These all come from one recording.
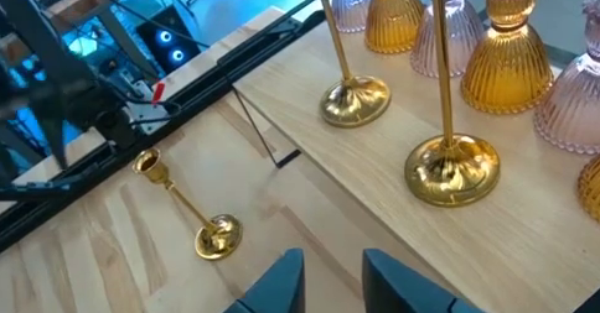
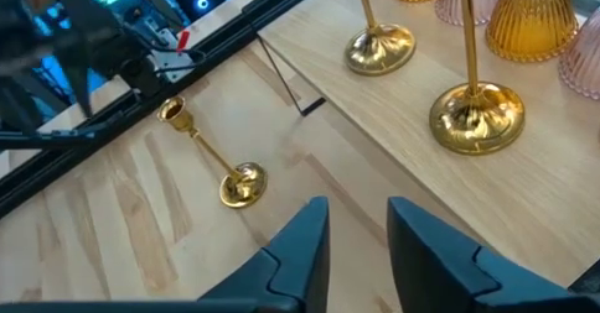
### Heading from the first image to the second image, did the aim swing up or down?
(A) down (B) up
A

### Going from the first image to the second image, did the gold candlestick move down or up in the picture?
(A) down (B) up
B

